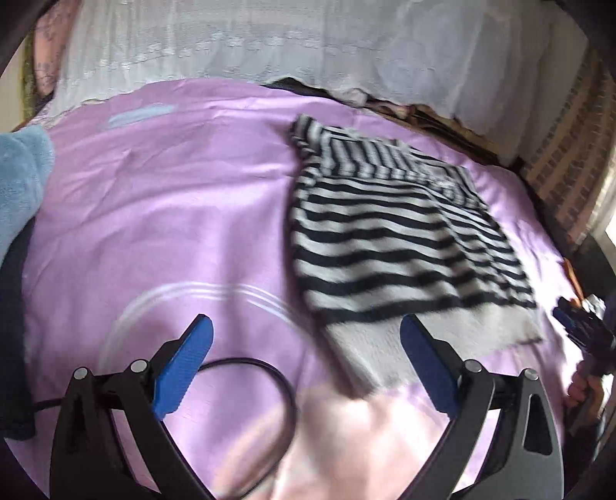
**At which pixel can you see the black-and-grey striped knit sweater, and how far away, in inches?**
(397,234), 9.1 inches

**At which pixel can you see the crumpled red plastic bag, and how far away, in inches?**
No crumpled red plastic bag in view.

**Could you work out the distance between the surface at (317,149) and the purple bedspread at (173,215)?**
9.0 inches.

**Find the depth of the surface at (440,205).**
12.6 inches.

